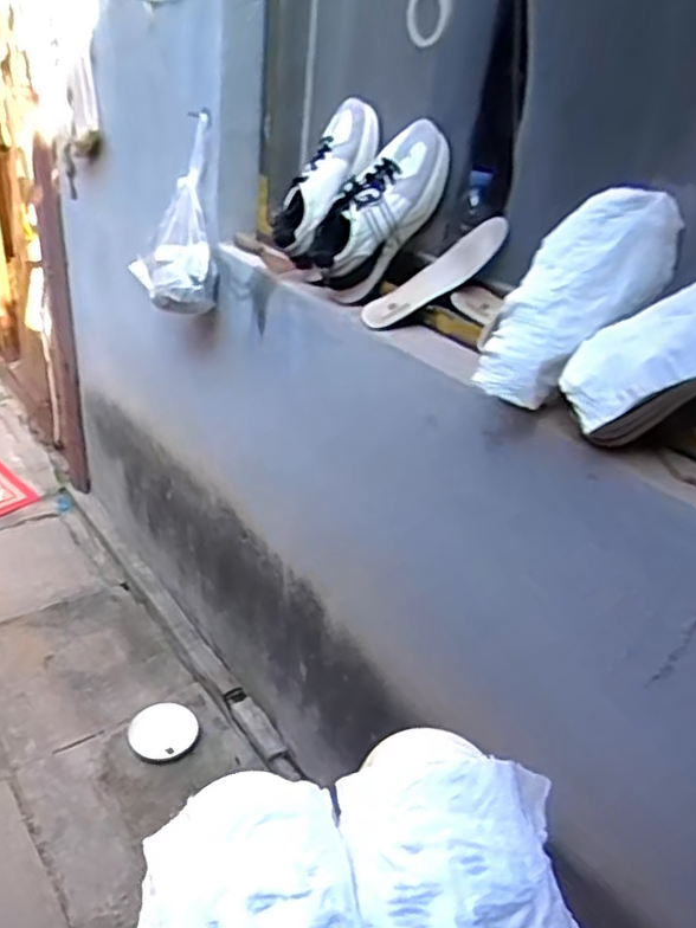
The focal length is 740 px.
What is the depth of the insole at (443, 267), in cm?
109.8
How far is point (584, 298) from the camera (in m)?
0.804
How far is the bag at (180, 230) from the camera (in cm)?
138.5
